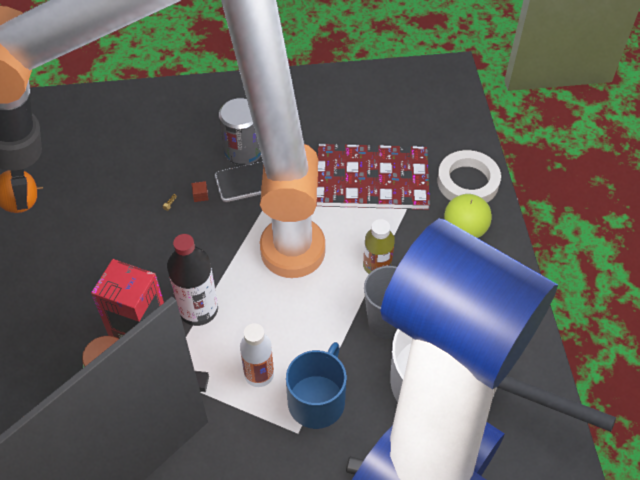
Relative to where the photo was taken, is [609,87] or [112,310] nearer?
[112,310]

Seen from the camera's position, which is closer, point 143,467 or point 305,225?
point 143,467

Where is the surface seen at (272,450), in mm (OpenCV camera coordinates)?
(-72, 319, 1316)

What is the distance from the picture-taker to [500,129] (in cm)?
282.1

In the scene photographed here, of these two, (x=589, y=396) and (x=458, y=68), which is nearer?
(x=458, y=68)

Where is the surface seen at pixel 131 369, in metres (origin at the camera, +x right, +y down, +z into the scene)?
(-0.213, 0.146, 0.981)

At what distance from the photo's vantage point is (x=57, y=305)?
57.61 inches

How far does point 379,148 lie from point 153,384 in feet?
2.501

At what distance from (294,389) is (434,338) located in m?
0.674

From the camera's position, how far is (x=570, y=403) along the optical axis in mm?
1237

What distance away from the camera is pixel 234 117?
1561mm

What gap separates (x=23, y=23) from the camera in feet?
3.583

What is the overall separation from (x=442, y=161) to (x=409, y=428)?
0.916 meters

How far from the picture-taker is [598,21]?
8.881ft

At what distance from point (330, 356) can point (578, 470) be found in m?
0.407

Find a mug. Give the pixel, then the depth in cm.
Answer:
(316, 386), 137.2 cm

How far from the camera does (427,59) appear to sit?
180.4 centimetres

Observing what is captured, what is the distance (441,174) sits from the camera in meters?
1.596
